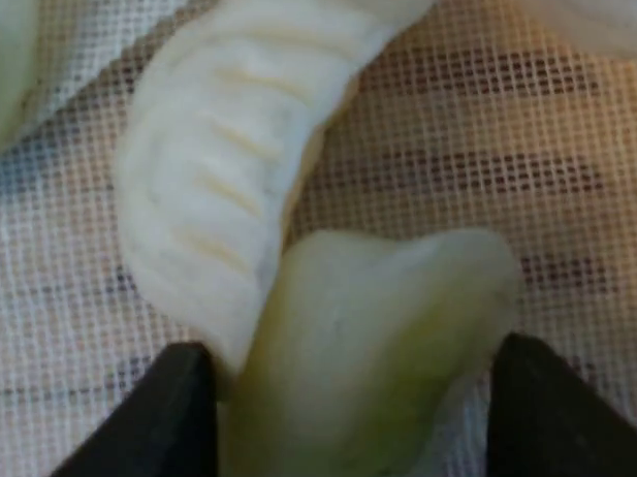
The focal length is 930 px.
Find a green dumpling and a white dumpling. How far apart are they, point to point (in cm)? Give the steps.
Green dumpling: pixel (360, 317), depth: about 10.1 cm
White dumpling: pixel (226, 141), depth: about 10.6 cm
Gap in the image plane: about 2.4 cm
Depth gap = 10.6 - 10.1 = 0.5 cm
Straight-line distance = sqrt(gap in the image plane^2 + depth gap^2) = sqrt(2.4^2 + 0.5^2) = 2.5 cm
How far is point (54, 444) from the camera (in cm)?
12.5
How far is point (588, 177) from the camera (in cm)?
13.1
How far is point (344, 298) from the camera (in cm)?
10.1
